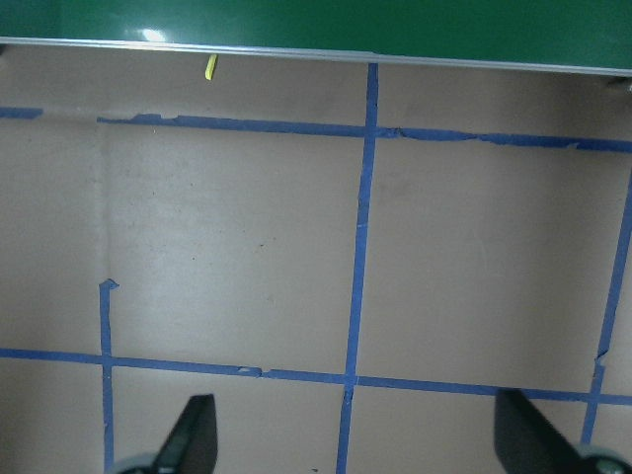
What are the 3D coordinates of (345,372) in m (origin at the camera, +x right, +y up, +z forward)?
(0.025, -0.135, 0.451)

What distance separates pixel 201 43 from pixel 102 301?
0.878ft

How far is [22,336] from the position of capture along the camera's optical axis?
0.460m

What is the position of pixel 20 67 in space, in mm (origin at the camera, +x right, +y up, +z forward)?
(-272, 153, 412)

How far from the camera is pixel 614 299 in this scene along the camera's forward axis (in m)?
0.426

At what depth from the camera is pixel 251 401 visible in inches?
18.16

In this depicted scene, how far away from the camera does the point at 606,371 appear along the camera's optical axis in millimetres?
438

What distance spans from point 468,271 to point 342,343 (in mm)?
139

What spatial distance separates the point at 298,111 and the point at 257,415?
30.2 cm

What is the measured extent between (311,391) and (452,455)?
0.517 ft

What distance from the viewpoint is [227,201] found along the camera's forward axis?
1.398 feet

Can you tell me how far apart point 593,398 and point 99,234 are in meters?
0.505

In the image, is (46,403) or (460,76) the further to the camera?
(46,403)

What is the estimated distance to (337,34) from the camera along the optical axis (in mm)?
334

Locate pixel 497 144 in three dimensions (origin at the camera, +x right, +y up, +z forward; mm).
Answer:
(157, 81, 406)

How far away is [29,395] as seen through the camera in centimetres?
47.2

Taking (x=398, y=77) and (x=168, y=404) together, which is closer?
(x=398, y=77)

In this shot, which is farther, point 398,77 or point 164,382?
point 164,382

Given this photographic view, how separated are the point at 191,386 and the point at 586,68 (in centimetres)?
44.2

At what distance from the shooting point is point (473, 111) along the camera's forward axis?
0.401 meters

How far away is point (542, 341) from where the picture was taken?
0.436 meters
